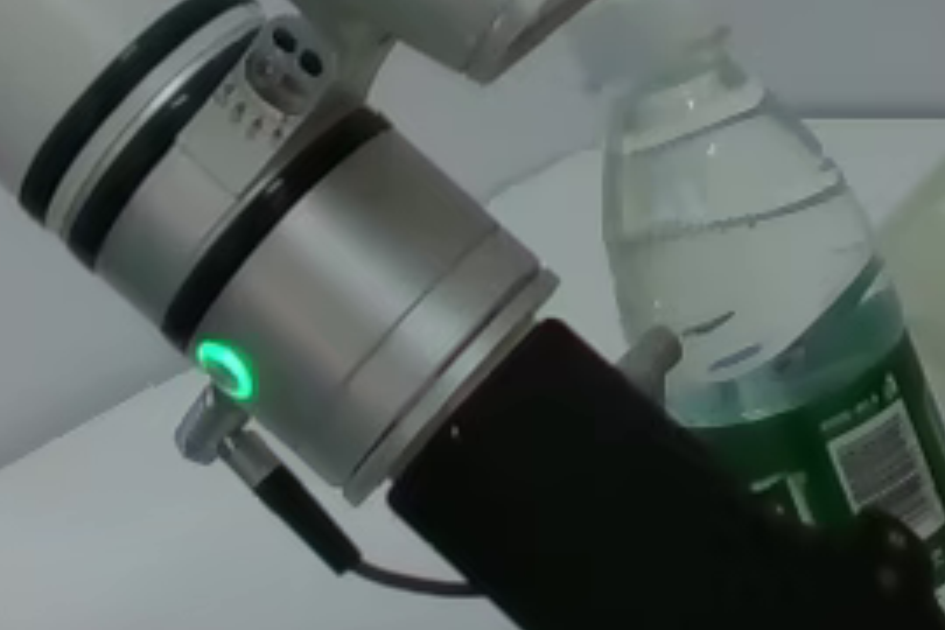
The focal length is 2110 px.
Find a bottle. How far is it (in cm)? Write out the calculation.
Location: (743, 250)
Opposite edges: (676, 369), (889, 289)
Span in the image = sqrt((889 - 676)^2 + (369 - 289)^2) = 228 px
True span ≈ 5.0 cm
Depth = focal length * true span / span in the image = 2110 * 5.0 / 228 = 46.3 cm
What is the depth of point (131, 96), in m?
0.38
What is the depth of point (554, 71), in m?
1.11
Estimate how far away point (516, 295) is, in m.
0.39
